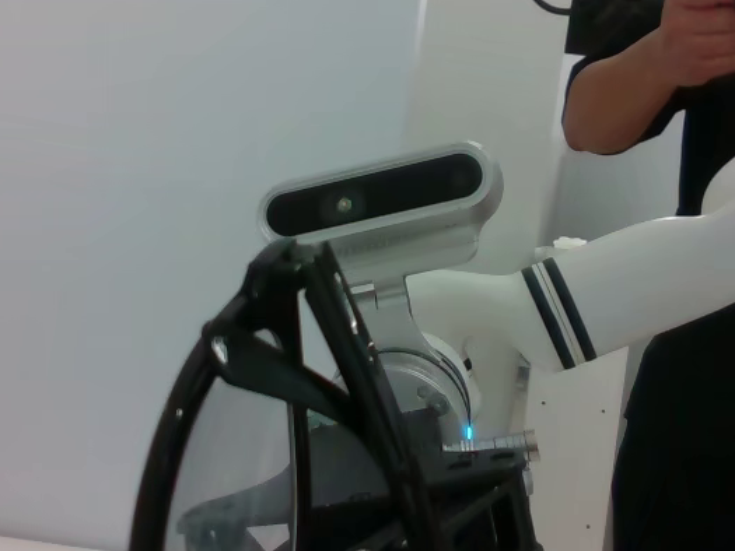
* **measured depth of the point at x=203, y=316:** 74.8 cm.
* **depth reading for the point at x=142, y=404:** 74.5 cm.
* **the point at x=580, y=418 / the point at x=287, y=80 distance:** 122.7 cm.
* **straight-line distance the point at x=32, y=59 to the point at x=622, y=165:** 157.7 cm.
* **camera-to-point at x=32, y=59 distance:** 75.3 cm.
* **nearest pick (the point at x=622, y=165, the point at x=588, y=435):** The point at x=588, y=435.
